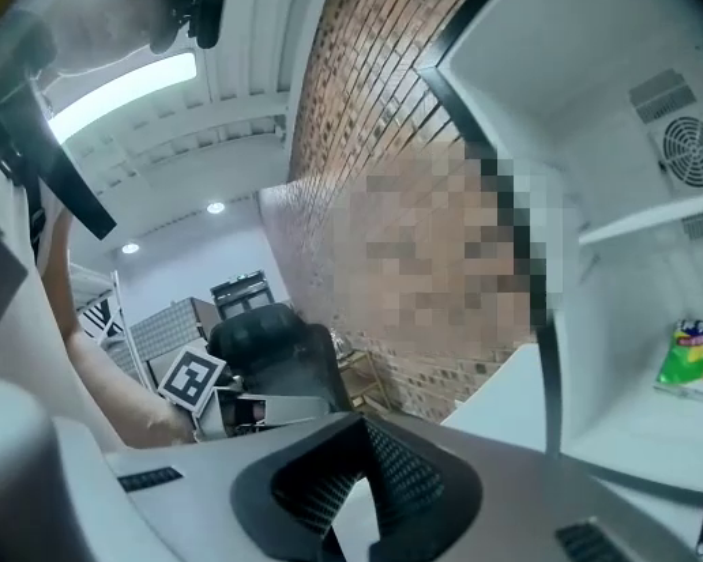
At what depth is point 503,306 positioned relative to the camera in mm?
464

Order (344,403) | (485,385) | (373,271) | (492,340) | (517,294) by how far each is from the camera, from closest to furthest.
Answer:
(485,385)
(517,294)
(492,340)
(344,403)
(373,271)

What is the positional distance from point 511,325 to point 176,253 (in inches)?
253.32

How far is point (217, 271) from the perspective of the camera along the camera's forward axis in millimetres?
4728

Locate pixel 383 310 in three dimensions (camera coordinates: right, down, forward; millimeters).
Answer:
(172, 160, 1087)

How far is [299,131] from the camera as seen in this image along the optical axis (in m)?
1.318

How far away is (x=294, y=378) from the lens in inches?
26.06

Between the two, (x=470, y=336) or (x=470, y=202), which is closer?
(x=470, y=202)

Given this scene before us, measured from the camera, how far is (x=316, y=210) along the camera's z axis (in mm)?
1479

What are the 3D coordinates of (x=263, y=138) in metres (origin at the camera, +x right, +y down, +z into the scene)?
(-0.820, -1.343, 1.699)

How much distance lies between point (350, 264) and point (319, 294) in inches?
40.22

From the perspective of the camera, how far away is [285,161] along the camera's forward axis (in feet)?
5.793

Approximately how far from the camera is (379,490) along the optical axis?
7.0cm

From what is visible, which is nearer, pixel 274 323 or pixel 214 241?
pixel 274 323

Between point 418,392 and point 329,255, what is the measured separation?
1.119 m

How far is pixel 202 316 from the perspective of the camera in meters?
2.230

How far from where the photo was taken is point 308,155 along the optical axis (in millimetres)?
1305

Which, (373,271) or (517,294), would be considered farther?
(373,271)

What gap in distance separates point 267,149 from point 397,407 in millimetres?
2434

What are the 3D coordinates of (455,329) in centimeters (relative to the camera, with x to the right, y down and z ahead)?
(36.3, 16.6, 65.0)

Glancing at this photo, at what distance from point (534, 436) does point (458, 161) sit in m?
0.598

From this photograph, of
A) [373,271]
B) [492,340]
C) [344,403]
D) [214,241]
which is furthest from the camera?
[214,241]

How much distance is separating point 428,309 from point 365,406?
4.053 feet
